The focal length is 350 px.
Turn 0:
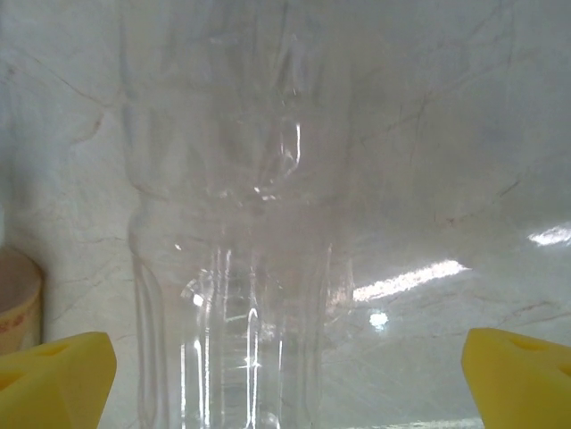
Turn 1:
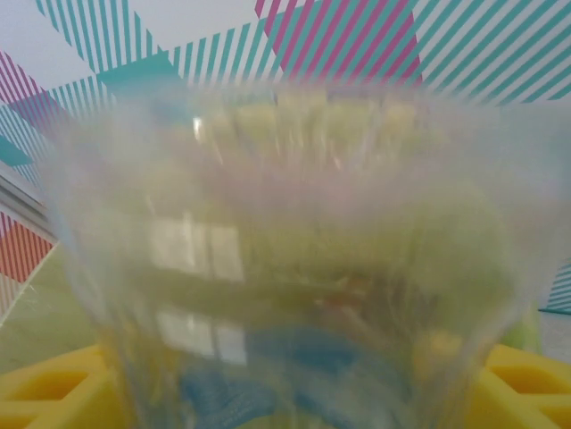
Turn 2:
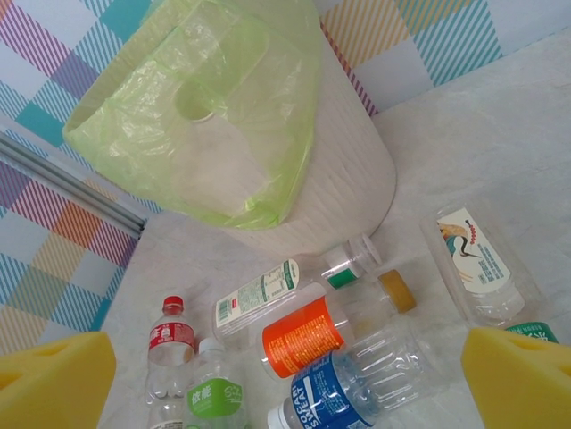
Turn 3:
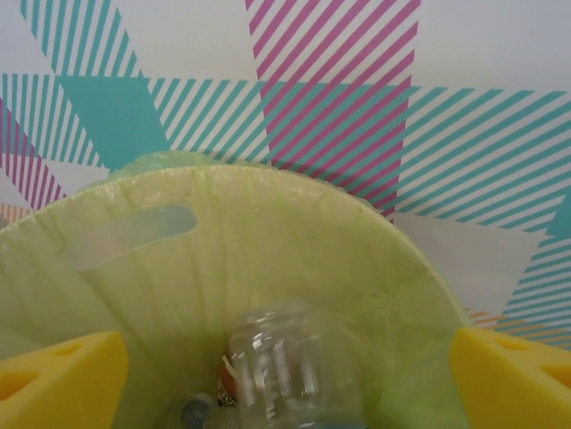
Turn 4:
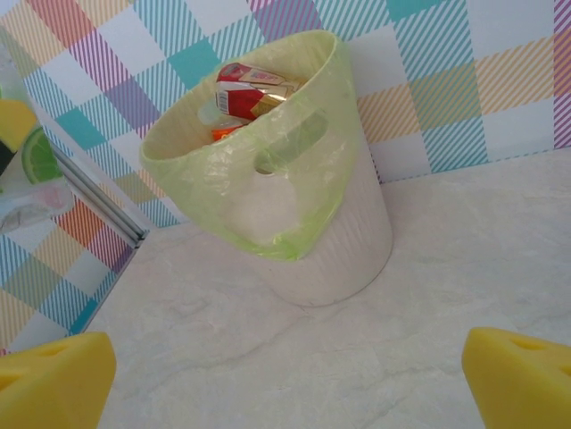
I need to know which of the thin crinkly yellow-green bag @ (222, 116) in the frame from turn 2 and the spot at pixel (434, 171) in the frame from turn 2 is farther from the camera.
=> The spot at pixel (434, 171) in the frame from turn 2.
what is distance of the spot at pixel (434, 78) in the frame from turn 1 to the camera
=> About 0.208 m.
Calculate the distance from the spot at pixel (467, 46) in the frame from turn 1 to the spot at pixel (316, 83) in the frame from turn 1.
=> About 0.092 m.
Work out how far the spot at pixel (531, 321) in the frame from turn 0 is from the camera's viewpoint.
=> About 0.125 m.
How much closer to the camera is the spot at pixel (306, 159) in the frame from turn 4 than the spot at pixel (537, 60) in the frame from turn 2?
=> 0.072 m.
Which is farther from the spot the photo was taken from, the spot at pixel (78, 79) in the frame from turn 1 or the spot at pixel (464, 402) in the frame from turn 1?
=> The spot at pixel (78, 79) in the frame from turn 1.
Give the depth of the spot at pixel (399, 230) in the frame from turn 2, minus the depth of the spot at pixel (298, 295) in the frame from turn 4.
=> -0.097 m.
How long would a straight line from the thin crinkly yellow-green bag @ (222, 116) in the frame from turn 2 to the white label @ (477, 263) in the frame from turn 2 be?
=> About 0.223 m.
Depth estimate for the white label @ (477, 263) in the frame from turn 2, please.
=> About 0.267 m.
